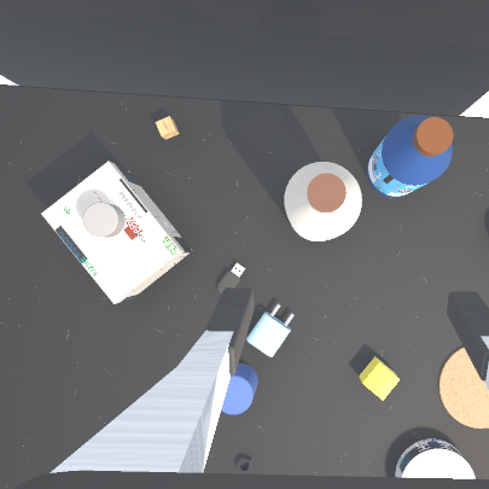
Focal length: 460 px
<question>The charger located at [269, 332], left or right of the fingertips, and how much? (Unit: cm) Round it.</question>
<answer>7 to the left</answer>
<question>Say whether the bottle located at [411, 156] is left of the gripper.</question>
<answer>Nope</answer>
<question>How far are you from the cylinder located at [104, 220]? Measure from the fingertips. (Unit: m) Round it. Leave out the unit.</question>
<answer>0.38</answer>
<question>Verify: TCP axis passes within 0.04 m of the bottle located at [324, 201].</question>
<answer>Yep</answer>
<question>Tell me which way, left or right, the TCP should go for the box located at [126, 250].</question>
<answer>left</answer>
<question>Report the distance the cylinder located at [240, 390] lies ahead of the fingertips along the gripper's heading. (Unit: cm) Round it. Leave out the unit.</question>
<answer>26</answer>
